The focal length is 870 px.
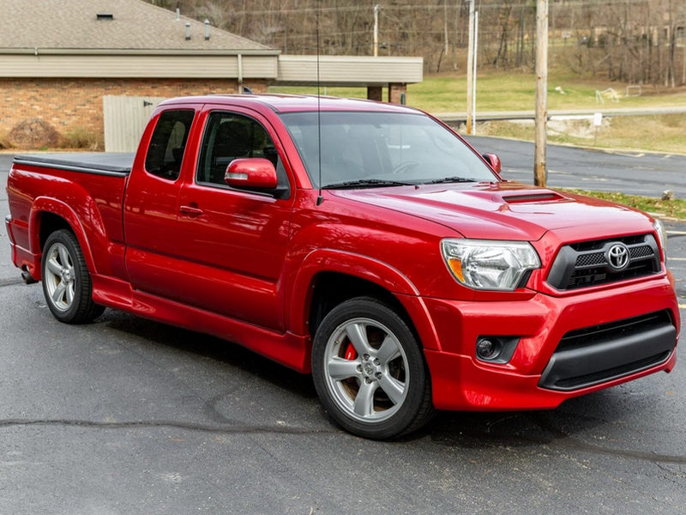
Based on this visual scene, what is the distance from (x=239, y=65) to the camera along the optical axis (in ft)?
115

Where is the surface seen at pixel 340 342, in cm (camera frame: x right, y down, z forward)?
(-1, 48, 490)

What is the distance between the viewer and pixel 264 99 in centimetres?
588

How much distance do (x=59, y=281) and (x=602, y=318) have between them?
4.85 meters

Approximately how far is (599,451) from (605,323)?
723 mm

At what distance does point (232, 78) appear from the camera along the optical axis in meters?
35.7

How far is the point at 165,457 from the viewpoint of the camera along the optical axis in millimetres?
4500

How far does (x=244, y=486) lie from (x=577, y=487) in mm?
1597

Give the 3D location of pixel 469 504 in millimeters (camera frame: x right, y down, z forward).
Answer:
(579, 1128, 3963)

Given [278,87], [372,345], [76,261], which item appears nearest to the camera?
[372,345]

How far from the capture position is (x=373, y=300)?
15.3ft

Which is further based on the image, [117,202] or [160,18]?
[160,18]

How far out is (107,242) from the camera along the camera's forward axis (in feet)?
21.8

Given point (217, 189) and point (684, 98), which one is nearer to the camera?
point (217, 189)

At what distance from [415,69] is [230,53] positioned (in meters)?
9.03

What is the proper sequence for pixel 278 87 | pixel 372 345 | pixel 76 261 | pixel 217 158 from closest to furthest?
pixel 372 345 < pixel 217 158 < pixel 76 261 < pixel 278 87

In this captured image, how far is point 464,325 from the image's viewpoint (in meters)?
4.23

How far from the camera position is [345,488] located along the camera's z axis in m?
4.12

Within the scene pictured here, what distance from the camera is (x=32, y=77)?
34.7m

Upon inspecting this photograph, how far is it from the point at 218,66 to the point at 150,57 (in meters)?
2.70

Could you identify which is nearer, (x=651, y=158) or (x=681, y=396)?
(x=681, y=396)

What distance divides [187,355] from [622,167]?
1054 inches

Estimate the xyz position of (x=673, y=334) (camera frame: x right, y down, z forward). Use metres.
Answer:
(1.85, 0.43, 4.85)
